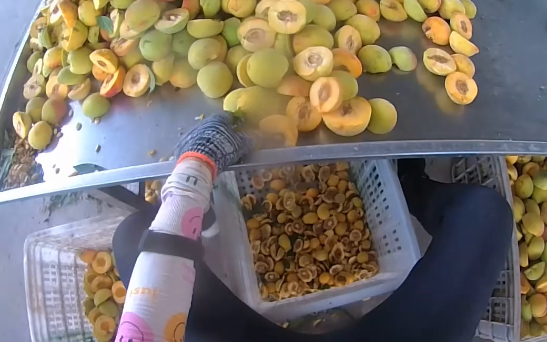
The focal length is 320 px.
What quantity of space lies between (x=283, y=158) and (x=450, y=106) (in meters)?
0.344

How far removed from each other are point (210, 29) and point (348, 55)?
0.755ft

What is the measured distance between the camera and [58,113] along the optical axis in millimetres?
564

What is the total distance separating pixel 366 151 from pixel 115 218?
510mm

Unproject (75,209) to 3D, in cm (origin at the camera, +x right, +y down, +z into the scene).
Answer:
(-65.9, 10.5, 92.5)

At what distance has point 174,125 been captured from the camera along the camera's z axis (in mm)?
526

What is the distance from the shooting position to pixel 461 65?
506mm

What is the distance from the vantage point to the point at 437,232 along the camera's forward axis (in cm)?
46.9

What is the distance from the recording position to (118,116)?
0.546 metres

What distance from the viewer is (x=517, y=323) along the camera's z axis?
0.476m

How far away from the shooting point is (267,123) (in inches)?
17.30

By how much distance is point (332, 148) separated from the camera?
0.432 metres

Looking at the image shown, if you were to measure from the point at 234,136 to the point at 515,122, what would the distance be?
1.761ft

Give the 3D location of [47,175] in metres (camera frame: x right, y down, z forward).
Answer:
(-0.441, -0.008, 0.520)

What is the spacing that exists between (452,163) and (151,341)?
3.110ft

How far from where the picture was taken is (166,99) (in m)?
0.557

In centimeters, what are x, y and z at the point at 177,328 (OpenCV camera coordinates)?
(-9.3, 14.8, 27.2)
